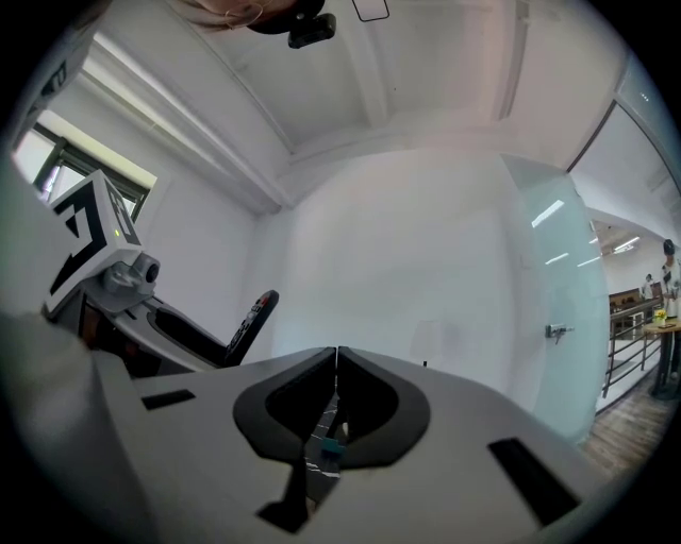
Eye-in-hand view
Question: What distance is the remote at pixel 254,318 from the camera at? I need it in cm.
Answer: 11.9 centimetres

Question: What distance is the spot at 255,174 from the camera at? I need it in cm.
Answer: 109.6 centimetres

Question: What distance is the spot at 286,235 from the camera at? I need it in cm.
Answer: 136.8 centimetres

Question: What distance is the spot at 426,232 from the camera at? I need it in cm.
Answer: 93.4 centimetres

